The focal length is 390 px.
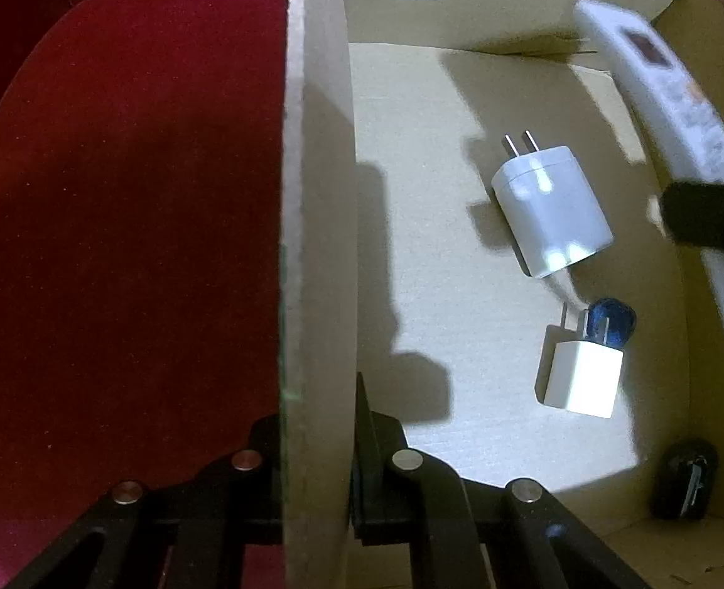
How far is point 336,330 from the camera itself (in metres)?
0.070

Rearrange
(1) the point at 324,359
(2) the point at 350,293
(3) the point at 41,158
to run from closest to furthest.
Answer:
(1) the point at 324,359, (2) the point at 350,293, (3) the point at 41,158

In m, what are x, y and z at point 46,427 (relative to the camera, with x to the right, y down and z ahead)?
(-0.155, 0.069, 0.137)

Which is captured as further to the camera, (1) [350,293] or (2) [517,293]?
(2) [517,293]

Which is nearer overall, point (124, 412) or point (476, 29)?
point (124, 412)

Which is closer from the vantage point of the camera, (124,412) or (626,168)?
(124,412)

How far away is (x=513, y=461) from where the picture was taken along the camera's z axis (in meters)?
0.152

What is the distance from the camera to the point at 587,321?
0.163 meters

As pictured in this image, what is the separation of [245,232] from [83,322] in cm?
9.2

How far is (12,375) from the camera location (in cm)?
14.0

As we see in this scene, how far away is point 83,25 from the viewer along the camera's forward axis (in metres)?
0.199

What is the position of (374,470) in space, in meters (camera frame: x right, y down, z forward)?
(0.003, 0.039, 0.080)

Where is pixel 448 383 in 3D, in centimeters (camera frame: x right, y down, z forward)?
(3.7, 3.7, 15.7)

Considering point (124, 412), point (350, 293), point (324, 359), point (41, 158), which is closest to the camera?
point (324, 359)

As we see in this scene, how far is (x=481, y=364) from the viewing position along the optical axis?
0.159 meters

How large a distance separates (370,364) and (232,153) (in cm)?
11.9

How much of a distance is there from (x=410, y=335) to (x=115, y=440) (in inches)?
5.56

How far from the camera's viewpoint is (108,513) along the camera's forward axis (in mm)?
54

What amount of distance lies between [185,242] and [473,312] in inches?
5.19

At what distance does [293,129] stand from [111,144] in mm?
183

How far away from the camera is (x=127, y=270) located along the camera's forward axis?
15.6 cm

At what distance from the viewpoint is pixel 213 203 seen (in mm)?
165

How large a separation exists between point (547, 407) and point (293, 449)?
0.481 feet
